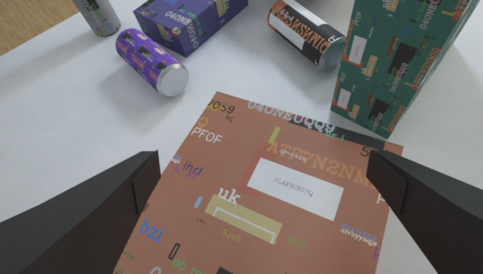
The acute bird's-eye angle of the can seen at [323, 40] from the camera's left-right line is 59°.
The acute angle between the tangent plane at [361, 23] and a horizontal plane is 90°.
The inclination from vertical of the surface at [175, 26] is 90°.
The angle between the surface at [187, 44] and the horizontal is 90°.
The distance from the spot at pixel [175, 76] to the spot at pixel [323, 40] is 20.6cm.
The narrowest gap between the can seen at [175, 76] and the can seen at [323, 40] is 15.2cm.
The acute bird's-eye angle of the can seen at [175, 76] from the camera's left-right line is 48°.
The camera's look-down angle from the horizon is 57°.
